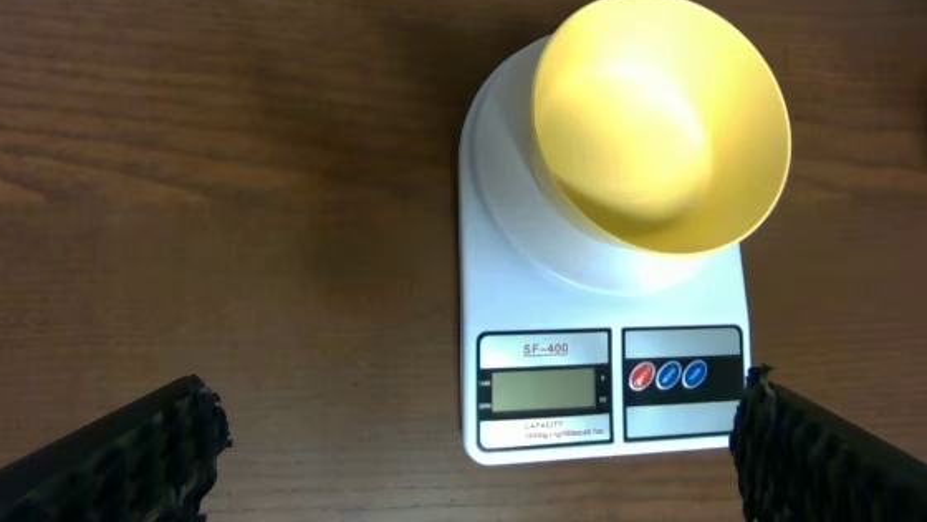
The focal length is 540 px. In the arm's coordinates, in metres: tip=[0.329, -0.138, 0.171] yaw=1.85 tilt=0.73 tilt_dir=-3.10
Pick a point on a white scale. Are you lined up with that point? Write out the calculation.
White scale: pixel (606, 325)
Where the gripper would land if it went straight down: (404, 381)
Offset right in the picture: about 0.096 m
Offset up in the picture: about 0.028 m
Picture right, in the arm's axes = (cos(yaw), sin(yaw)) = (cos(1.85), sin(1.85)) = (-0.276, 0.961)
Picture up, in the arm's axes = (-sin(yaw), cos(yaw)) = (-0.961, -0.276)
Move = offset right * picture right + offset up * picture up = 0.096 * (-0.276, 0.961) + 0.028 * (-0.961, -0.276) = (-0.053, 0.085) m
Target = tip + move = (0.329, -0.138) + (-0.053, 0.085) = (0.276, -0.053) m
Length of the move = sqrt((-0.053)^2 + 0.085^2) = 0.100 m
Lined up (within 0.02 m)? 0.100 >= 0.02, so no
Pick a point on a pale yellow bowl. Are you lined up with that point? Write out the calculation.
Pale yellow bowl: pixel (662, 118)
Where the gripper would land if it went straight down: (404, 381)
Offset right in the picture: about 0.121 m
Offset up in the picture: about 0.130 m
Picture right, in the arm's axes = (cos(yaw), sin(yaw)) = (cos(1.85), sin(1.85)) = (-0.276, 0.961)
Picture up, in the arm's axes = (-sin(yaw), cos(yaw)) = (-0.961, -0.276)
Move = offset right * picture right + offset up * picture up = 0.121 * (-0.276, 0.961) + 0.130 * (-0.961, -0.276) = (-0.158, 0.080) m
Target = tip + move = (0.329, -0.138) + (-0.158, 0.080) = (0.171, -0.058) m
Length of the move = sqrt((-0.158)^2 + 0.080^2) = 0.177 m
Lined up (within 0.02 m)? 0.177 >= 0.02, so no
